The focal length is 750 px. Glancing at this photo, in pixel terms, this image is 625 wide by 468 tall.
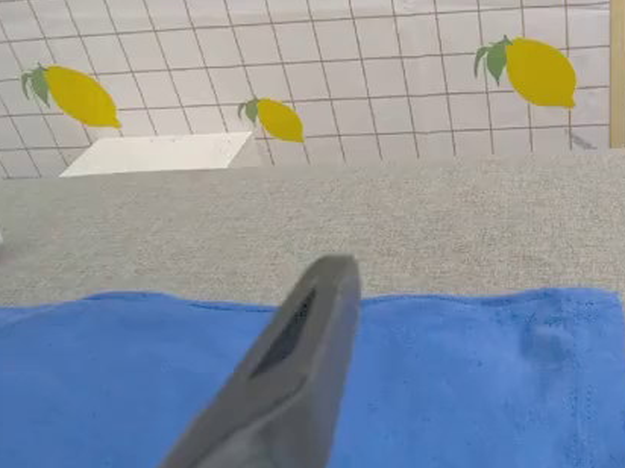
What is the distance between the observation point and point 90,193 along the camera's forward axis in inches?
17.82

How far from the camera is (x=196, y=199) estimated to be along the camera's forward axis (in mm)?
418

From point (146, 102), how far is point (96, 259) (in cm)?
67.8

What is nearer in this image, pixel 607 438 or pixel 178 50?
pixel 607 438

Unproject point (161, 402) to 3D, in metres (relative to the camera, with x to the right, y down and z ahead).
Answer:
(-0.050, 0.058, 0.280)

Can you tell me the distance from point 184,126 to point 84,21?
0.169 m

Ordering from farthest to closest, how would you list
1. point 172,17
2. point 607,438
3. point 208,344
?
point 172,17 → point 208,344 → point 607,438

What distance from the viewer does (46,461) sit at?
10.72 inches

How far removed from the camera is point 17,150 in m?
1.132

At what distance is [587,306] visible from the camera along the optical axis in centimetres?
26.1

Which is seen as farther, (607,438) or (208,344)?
(208,344)

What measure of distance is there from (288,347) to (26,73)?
104.1 cm

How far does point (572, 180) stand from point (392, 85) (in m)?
0.571

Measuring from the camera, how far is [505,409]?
9.44 inches

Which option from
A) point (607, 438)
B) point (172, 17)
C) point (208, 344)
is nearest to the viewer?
point (607, 438)

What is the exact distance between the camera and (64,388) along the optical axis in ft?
0.982

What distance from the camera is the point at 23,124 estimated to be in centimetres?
110.2

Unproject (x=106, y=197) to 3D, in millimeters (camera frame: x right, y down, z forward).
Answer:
(-108, -20, 445)

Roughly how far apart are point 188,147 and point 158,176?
1.824 feet

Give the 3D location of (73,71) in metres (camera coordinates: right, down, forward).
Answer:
(-0.293, -0.207, 1.029)

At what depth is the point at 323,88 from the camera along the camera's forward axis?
0.938 metres

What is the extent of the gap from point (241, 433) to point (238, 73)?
90.8 cm
